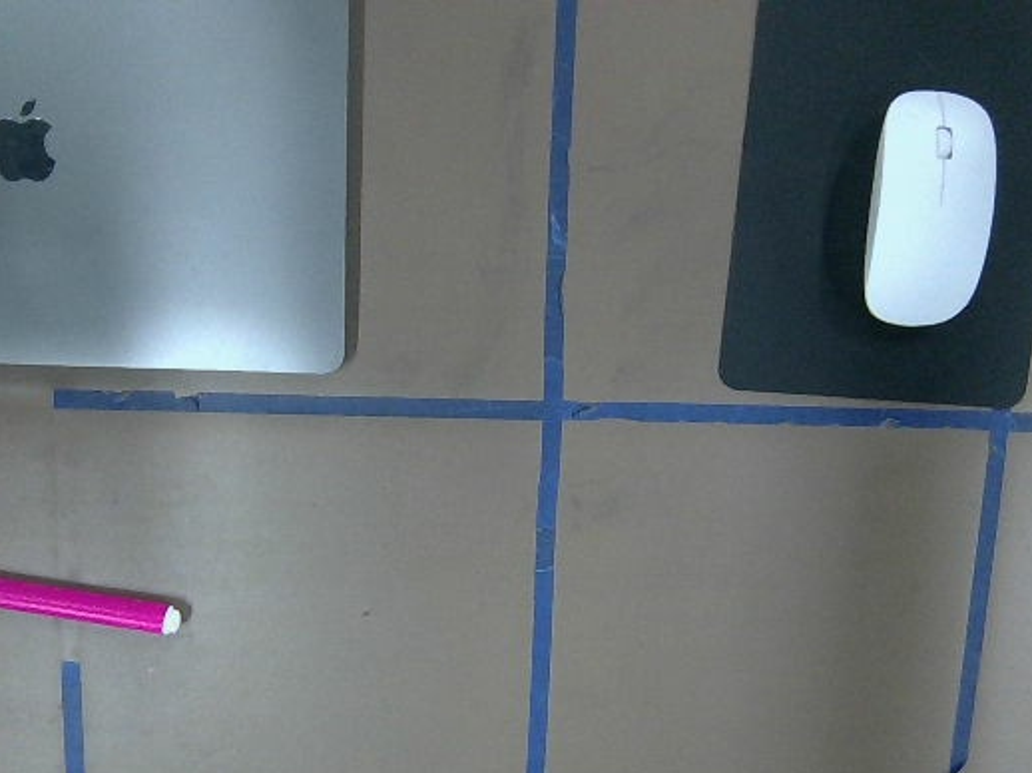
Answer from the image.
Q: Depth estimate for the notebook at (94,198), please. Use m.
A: 0.438 metres
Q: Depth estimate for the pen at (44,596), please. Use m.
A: 0.469 metres
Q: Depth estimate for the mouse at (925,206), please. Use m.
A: 0.447 metres
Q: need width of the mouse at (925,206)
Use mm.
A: 62 millimetres
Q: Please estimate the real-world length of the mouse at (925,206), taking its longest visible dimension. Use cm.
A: 11.4 centimetres
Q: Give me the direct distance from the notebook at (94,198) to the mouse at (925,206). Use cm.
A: 39.8 centimetres
